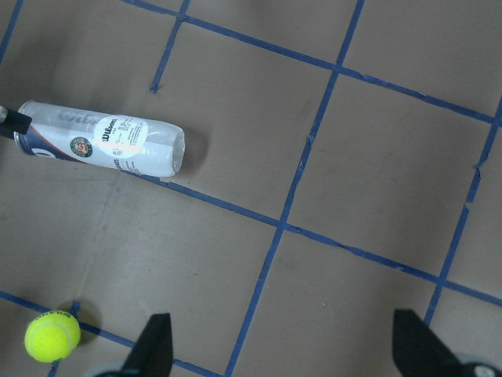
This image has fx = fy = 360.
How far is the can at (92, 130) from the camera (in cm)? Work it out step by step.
Real span: about 6.9 cm
Edges: (88, 163), (96, 111)
Span in the image = sqrt((96 - 88)^2 + (163 - 111)^2) = 53 px
Depth = focal length * real span / span in the image = 360 * 6.9 / 53 = 46.9 cm
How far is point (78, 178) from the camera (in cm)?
53.9
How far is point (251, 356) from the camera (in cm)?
52.2
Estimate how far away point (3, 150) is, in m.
0.55
